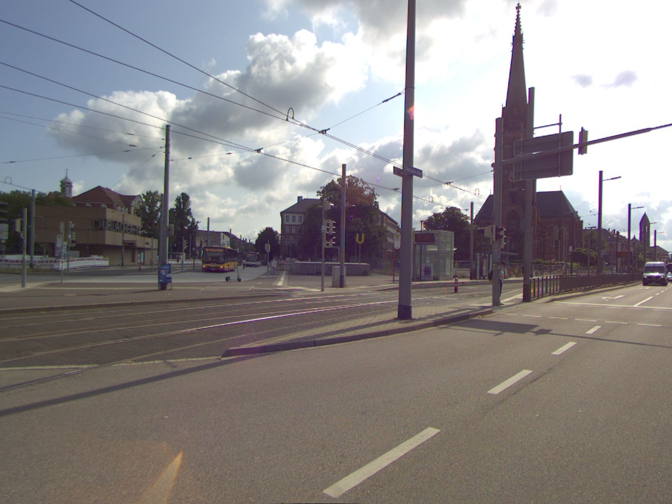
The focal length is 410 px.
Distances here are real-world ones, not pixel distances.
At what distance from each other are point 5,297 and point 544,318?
16.2 m

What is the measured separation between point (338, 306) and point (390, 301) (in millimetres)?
3151

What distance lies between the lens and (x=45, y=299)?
12882 millimetres

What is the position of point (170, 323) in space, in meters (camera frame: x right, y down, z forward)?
(-3.81, 1.57, 9.36)

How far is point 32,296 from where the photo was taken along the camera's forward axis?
13.4 metres

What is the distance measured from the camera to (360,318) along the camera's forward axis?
32.4ft

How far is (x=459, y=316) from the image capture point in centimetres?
1110

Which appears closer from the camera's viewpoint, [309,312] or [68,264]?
[309,312]

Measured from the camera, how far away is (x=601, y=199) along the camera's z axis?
113 feet

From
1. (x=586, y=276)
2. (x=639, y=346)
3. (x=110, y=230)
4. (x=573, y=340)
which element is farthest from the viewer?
(x=110, y=230)

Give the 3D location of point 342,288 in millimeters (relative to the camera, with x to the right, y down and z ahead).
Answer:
(343, 1850, 21888)

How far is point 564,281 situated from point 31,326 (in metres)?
24.3

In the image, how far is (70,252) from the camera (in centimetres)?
4461

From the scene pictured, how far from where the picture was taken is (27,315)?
32.3 ft

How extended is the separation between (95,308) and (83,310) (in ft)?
1.33

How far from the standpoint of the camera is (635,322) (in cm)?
1077

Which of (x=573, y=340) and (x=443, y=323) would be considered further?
(x=443, y=323)

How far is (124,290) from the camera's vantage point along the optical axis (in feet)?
55.3

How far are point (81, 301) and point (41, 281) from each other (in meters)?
10.5

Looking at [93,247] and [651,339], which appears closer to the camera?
[651,339]

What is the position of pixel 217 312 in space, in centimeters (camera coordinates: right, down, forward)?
(-328, 161, 1126)

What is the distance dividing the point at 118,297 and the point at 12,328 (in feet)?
16.0

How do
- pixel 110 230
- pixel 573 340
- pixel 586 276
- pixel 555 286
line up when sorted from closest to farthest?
pixel 573 340, pixel 555 286, pixel 586 276, pixel 110 230
